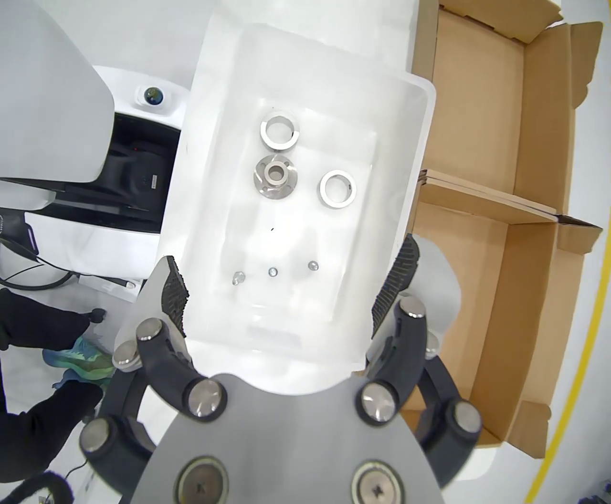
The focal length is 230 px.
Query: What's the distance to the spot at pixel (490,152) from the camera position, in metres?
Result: 0.327 metres, roughly.
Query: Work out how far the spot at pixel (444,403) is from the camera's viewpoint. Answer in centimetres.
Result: Looks like 6.8 centimetres.
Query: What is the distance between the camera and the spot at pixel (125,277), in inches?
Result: Maybe 24.5 inches.
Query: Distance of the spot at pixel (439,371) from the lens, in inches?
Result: The camera is 3.0 inches from the spot at pixel (439,371).
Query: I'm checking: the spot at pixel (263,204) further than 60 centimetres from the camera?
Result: no
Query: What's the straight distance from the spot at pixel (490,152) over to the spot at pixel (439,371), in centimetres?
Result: Approximately 40.2 centimetres.
